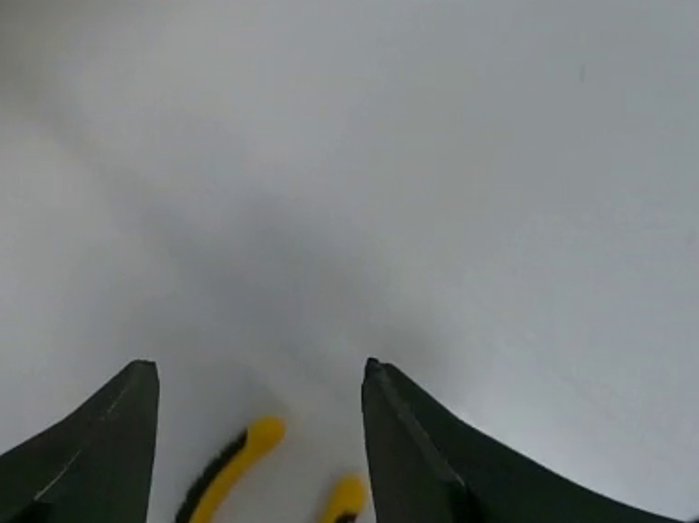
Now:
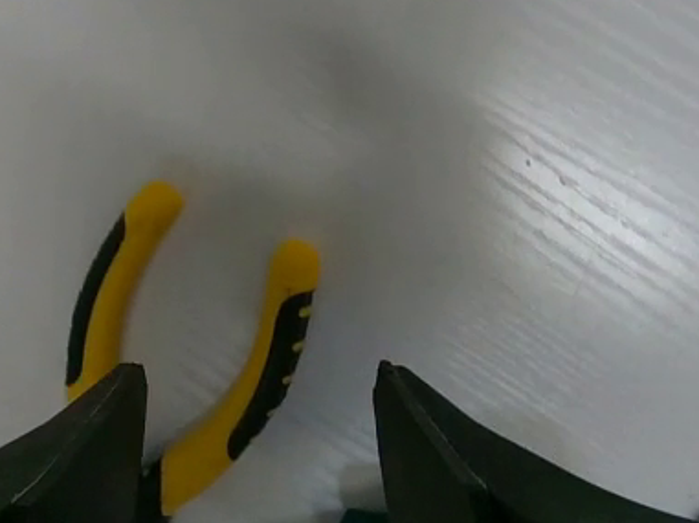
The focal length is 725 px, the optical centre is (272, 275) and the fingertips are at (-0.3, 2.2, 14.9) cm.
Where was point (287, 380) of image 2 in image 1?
out of view
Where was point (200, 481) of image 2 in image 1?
out of view
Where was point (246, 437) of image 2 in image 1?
out of view
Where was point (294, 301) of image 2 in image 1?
[345, 517]
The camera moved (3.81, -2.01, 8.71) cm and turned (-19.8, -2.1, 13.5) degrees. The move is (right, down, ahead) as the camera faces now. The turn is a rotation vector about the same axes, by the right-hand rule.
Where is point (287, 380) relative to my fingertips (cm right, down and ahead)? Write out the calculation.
Match in image 1: out of view, so can't triangulate
Depth by eye ≈ 18.0 cm
Right of the camera = (x - centre x) · depth / focal length = (287 - 272) · 18.0 / 725 = 0.4 cm
Down from the camera = (y - centre y) · depth / focal length = (380 - 275) · 18.0 / 725 = 2.6 cm
From the fingertips = (right, down, depth) - fingertips = (0.4, 2.6, 18.0) - (-0.3, 2.2, 14.9) = (0.7, 0.4, 3.1) cm
Between the fingers? no
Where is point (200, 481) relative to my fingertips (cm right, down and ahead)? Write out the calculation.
Match in image 1: out of view, so can't triangulate
Depth by eye ≈ 18.9 cm
Right of the camera = (x - centre x) · depth / focal length = (200 - 272) · 18.9 / 725 = -1.9 cm
Down from the camera = (y - centre y) · depth / focal length = (481 - 275) · 18.9 / 725 = 5.4 cm
From the fingertips = (right, down, depth) - fingertips = (-1.9, 5.4, 18.9) - (-0.3, 2.2, 14.9) = (-1.6, 3.2, 4.0) cm
Between the fingers? no
